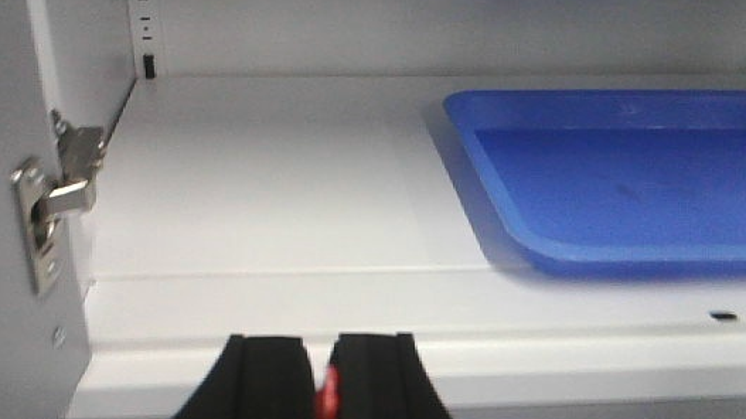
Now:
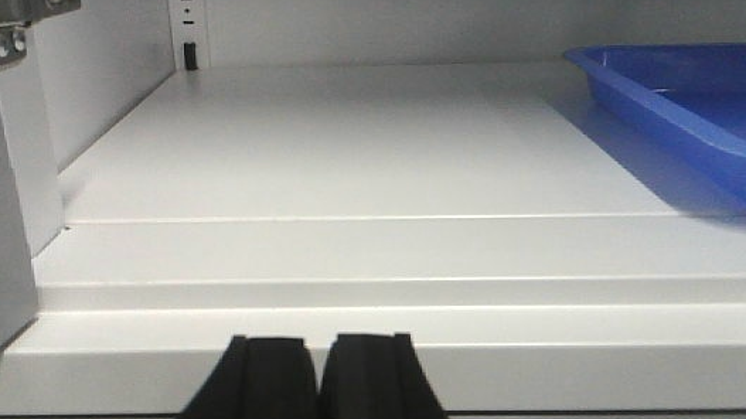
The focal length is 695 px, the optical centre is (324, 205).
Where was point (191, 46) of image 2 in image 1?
[150, 57]
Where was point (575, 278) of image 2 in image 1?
[412, 326]
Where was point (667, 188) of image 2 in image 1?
[488, 241]
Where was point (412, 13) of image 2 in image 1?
[333, 33]
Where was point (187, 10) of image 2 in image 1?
[142, 28]
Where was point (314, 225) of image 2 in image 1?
[257, 278]
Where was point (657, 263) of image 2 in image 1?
[463, 312]
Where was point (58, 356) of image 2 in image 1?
[110, 388]
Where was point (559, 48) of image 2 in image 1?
[451, 63]
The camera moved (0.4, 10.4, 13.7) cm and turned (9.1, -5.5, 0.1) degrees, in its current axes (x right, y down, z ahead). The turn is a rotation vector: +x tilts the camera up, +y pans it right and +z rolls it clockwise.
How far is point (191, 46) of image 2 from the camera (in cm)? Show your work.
Same point in image 1: (150, 57)
Lens distortion: small
Without the rotation = (150, 57) rotated by (-9.1, 5.5, -0.1) degrees = (222, 172)
Disparity in y = 172 - 46 = 126 px
Pixels from centre = 172 - 205 = -33 px
Depth = (focal length * move down - pixels from centre * move ahead) / disparity = (695 * 10.4 - (-33) * 13.7) / 126 = (7228 - (-452.1)) / 126 = 7680.1 / 126 = 61.0 cm
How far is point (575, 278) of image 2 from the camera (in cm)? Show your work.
Same point in image 1: (412, 326)
Lens distortion: small
Without the rotation = (412, 326) rotated by (-9.1, 5.5, -0.1) degrees = (487, 447)
Disparity in y = 447 - 278 = 169 px
Pixels from centre = 447 - 205 = 242 px
Depth = (focal length * move down - pixels from centre * move ahead) / disparity = (695 * 10.4 - 242 * 13.7) / 169 = (7228 - 3315.4) / 169 = 3912.6 / 169 = 23.2 cm
